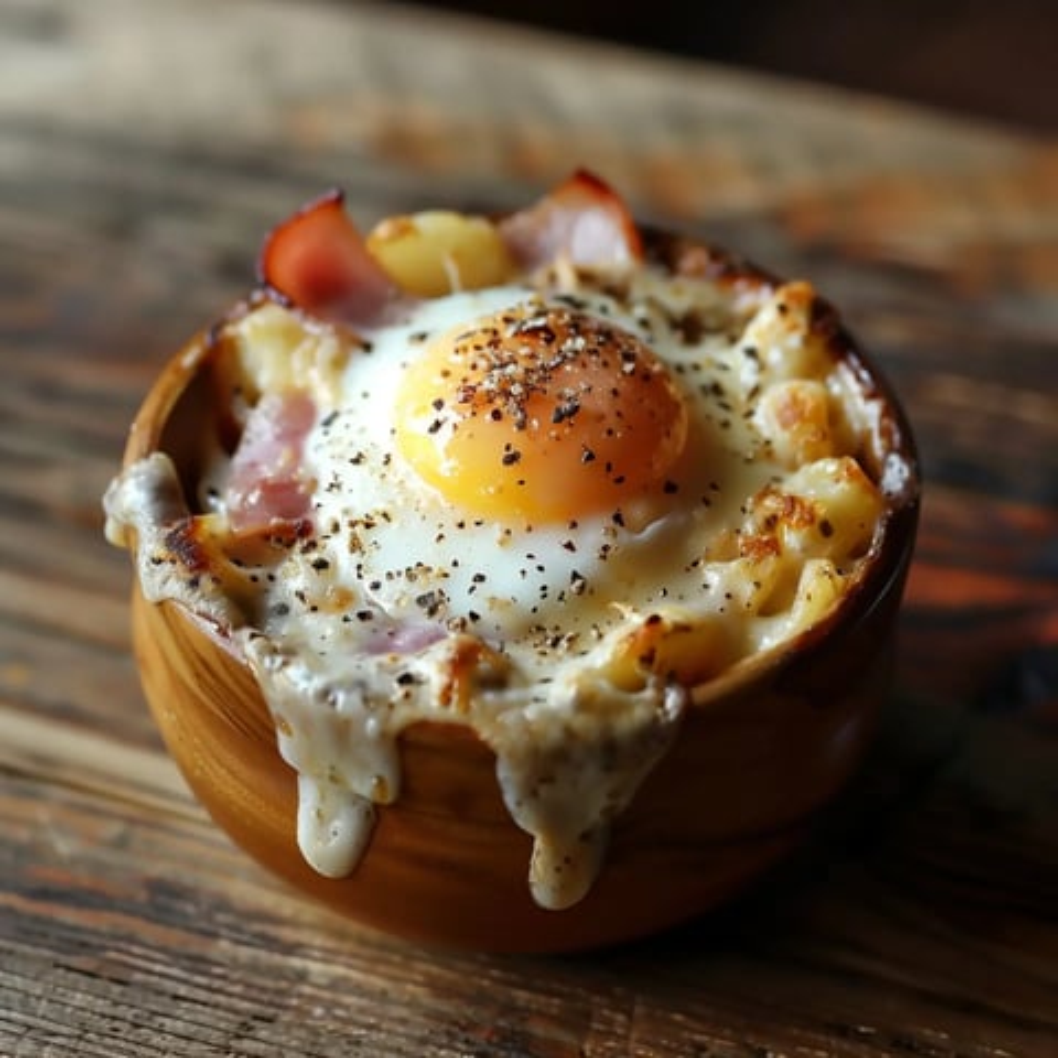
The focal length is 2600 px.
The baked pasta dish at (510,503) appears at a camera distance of 0.361 meters.
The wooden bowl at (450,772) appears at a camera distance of 0.337 meters.
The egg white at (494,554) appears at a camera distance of 0.359 meters.
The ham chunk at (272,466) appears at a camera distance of 0.377 meters.
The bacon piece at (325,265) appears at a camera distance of 0.397 meters.
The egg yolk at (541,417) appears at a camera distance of 0.367 meters.
